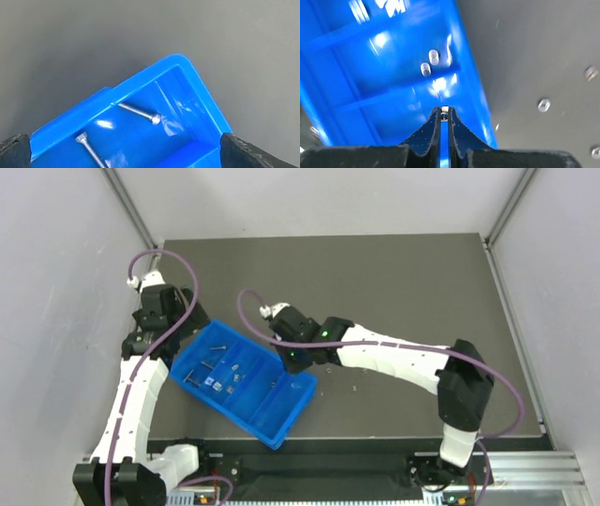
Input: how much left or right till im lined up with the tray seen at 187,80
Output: right: 5.0 cm
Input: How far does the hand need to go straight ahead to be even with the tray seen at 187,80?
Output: roughly 9.9 cm
